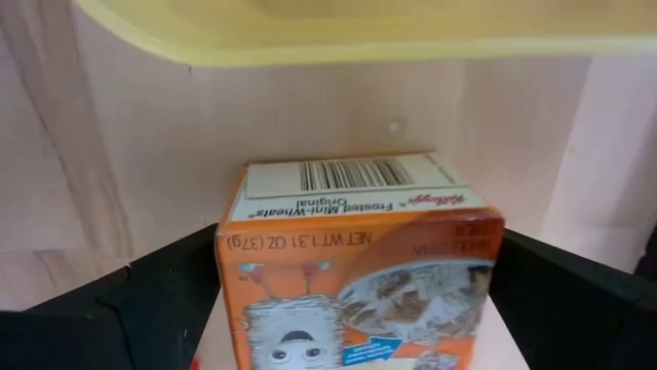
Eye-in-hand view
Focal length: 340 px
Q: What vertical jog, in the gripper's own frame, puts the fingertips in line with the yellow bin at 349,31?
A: 6.4 cm up
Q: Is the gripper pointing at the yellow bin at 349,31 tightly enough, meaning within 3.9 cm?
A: No
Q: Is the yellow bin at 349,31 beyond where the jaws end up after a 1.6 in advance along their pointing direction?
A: No
